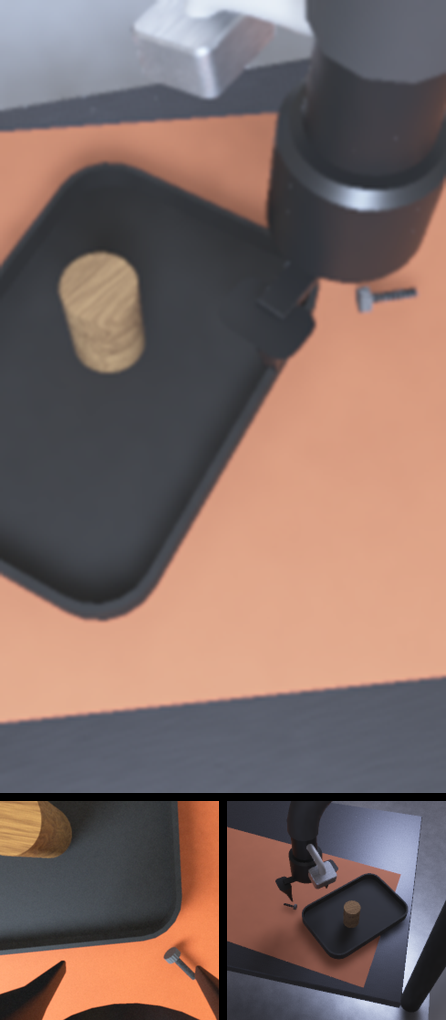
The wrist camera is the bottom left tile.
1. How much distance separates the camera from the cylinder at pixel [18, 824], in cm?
11.1 centimeters
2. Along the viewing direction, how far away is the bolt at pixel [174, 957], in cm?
17.0 centimeters
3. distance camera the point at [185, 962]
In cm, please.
18.5 centimeters
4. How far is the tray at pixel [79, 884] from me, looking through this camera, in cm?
17.4 centimeters
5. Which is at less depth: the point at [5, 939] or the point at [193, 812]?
The point at [193, 812]
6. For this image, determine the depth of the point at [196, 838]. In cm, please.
16.0 centimeters
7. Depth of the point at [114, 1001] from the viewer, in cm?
20.0 centimeters
